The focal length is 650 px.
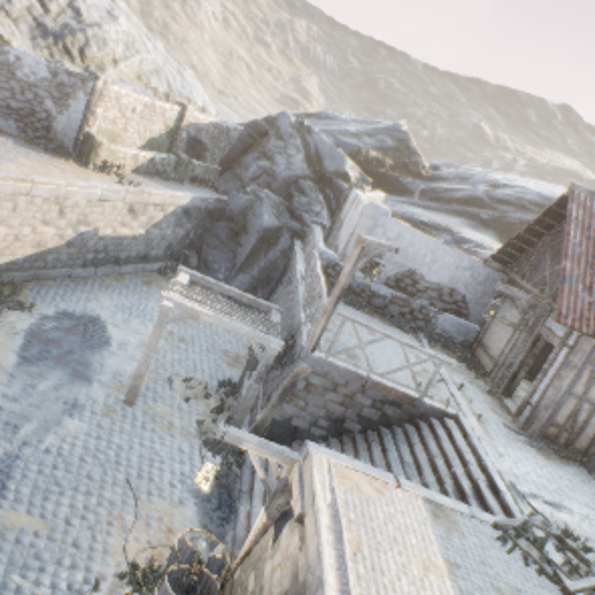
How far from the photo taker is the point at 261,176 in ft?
98.7

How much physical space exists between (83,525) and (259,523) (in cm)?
325

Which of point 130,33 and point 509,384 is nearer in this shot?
point 509,384

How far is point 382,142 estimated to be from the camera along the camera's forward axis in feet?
121

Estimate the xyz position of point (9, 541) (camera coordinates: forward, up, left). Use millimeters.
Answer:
(10334, -4080, 4849)

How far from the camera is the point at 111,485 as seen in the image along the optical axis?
12866mm

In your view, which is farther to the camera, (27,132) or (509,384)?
(27,132)

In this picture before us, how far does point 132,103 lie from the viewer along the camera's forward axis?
85.5 feet

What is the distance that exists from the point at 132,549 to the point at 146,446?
347 cm

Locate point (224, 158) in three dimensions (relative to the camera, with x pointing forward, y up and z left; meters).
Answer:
(33.09, 7.12, 3.84)

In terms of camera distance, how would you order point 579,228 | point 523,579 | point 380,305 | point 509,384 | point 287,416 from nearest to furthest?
point 523,579 < point 287,416 < point 579,228 < point 509,384 < point 380,305

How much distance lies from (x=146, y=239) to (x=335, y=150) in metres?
11.2

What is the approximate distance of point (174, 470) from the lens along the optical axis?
14.3 meters

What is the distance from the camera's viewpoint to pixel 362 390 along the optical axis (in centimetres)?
1570

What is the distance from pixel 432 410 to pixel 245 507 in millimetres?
5104

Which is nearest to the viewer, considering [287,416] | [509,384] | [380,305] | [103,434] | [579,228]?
[103,434]

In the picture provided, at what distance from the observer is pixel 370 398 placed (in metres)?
15.8

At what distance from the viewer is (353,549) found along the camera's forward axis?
872cm

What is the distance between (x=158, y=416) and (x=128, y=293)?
8168 millimetres

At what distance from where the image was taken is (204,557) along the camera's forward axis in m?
12.1

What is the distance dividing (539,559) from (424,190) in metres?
28.4

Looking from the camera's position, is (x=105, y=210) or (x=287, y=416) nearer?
(x=287, y=416)

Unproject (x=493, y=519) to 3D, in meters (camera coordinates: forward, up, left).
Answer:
(11.43, -3.87, -3.37)
